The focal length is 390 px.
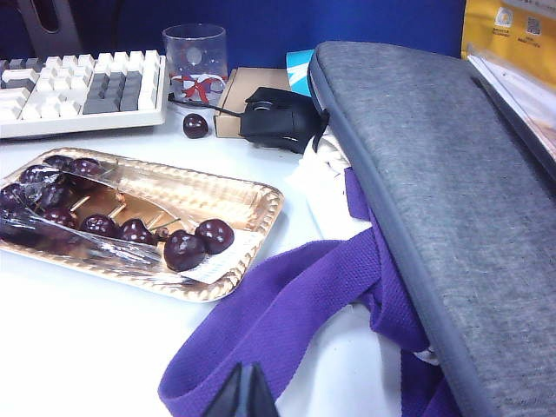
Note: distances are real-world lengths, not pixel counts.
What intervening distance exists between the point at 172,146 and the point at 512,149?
0.318m

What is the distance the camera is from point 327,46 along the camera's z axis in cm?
35.2

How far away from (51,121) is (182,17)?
226 millimetres

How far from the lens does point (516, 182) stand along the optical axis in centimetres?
23.6

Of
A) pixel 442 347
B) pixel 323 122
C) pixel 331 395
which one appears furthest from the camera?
pixel 323 122

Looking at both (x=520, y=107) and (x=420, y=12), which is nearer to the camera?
(x=520, y=107)

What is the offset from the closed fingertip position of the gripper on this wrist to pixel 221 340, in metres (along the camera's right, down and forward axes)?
(-0.026, 0.038, 0.129)

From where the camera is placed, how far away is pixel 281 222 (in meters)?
0.326

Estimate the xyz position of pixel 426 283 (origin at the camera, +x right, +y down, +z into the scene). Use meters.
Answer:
(0.067, 0.036, 0.185)

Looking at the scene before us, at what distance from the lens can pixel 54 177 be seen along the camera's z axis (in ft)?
1.077

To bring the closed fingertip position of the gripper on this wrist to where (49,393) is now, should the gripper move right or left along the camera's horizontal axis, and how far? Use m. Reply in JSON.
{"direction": "left", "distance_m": 0.115}

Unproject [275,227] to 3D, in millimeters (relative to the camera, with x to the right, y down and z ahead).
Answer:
(-6, 16, 322)

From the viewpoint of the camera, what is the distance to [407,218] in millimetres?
208

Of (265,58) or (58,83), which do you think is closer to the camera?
(58,83)

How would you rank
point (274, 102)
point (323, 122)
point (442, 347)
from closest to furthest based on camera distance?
point (442, 347), point (323, 122), point (274, 102)

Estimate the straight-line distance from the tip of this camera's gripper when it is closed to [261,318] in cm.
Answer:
10.8

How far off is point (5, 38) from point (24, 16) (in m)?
0.097

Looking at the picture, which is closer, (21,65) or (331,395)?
(331,395)

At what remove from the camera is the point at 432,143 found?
0.256 m

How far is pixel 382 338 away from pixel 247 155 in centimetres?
23.9

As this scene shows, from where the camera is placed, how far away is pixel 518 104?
0.282 m

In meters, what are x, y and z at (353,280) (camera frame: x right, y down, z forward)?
(0.042, 0.044, 0.236)

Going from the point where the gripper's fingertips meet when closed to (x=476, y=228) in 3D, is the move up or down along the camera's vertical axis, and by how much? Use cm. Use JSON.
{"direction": "up", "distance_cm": 2.6}

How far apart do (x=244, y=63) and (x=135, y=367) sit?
45.2 centimetres

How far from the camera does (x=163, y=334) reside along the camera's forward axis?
23.9 cm

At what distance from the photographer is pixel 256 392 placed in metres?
0.084

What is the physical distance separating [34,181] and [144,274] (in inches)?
5.81
